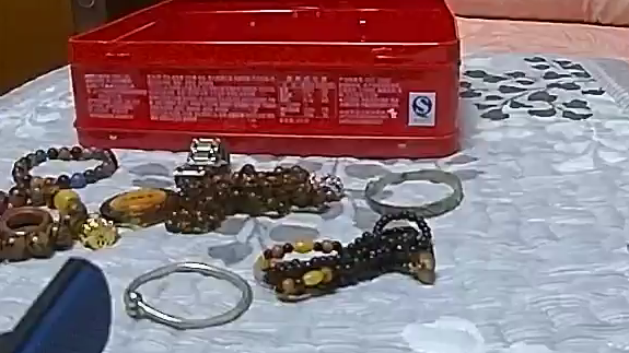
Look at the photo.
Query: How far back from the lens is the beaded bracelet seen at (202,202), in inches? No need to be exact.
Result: Around 12 inches.
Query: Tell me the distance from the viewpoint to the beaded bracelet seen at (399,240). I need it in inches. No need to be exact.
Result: It's about 11 inches away.
